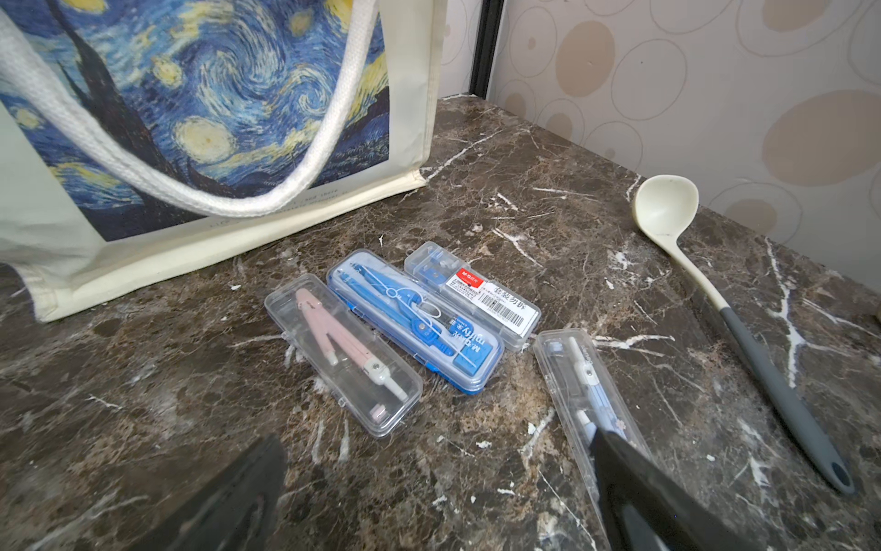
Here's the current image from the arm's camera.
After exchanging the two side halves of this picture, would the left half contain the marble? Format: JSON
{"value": "no"}

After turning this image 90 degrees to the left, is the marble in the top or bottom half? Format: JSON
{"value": "bottom"}

